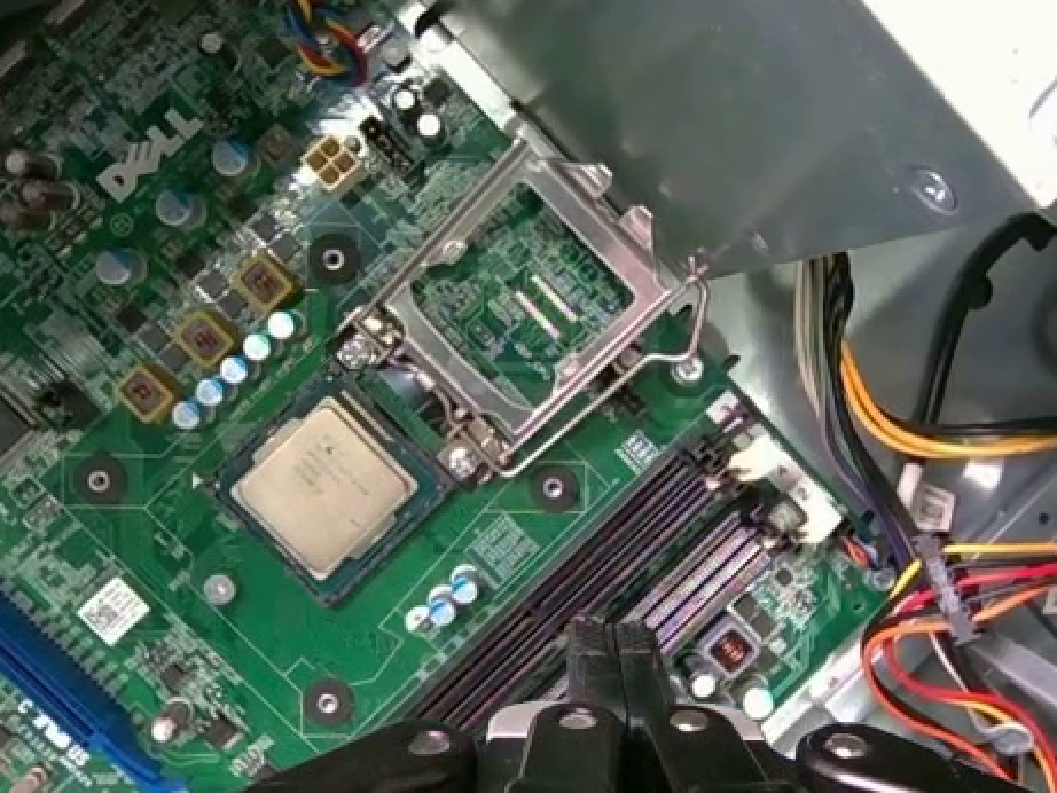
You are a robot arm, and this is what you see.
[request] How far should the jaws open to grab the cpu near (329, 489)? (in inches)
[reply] 1.3 inches
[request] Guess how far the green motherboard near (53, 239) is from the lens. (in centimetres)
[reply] 20.6 centimetres
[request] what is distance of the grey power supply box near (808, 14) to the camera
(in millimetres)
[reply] 87 millimetres
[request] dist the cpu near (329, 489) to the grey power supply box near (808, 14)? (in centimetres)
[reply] 15.7 centimetres
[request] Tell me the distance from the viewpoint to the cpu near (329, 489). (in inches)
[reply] 8.2 inches
